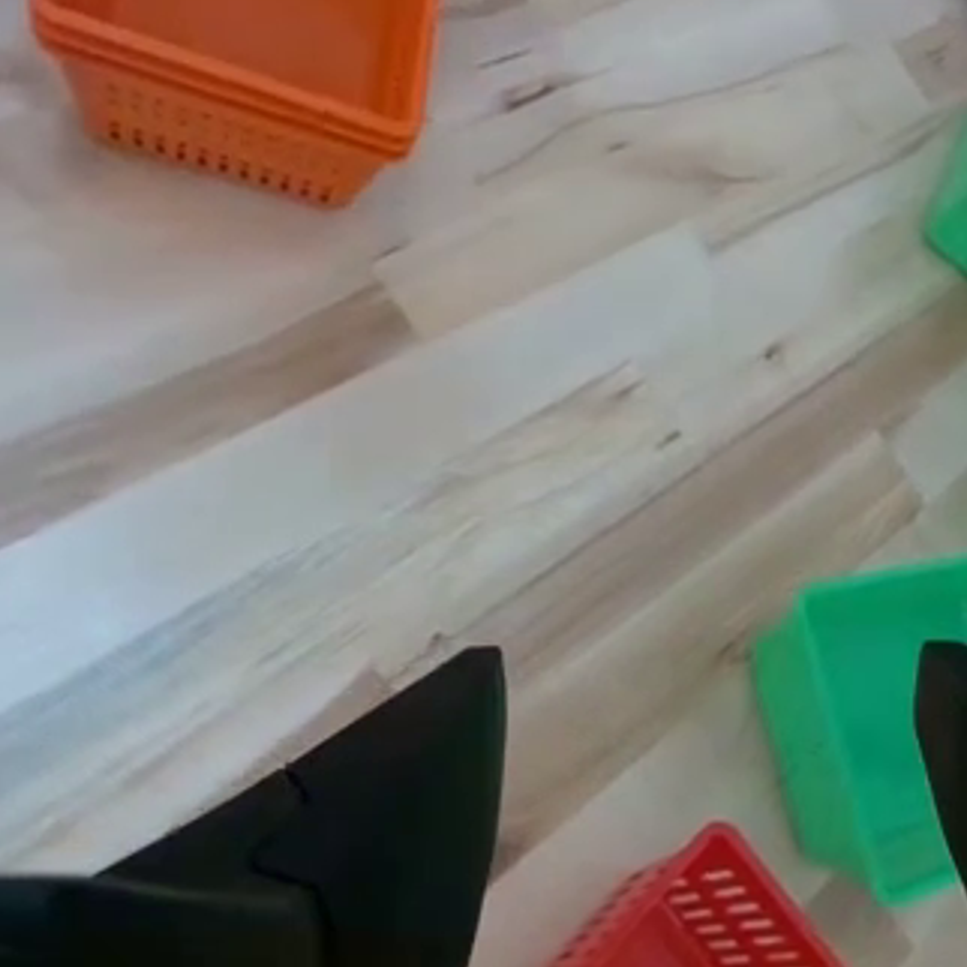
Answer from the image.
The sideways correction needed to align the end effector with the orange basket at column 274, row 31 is 0.14 m left.
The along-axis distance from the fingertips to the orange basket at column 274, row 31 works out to 0.31 m.
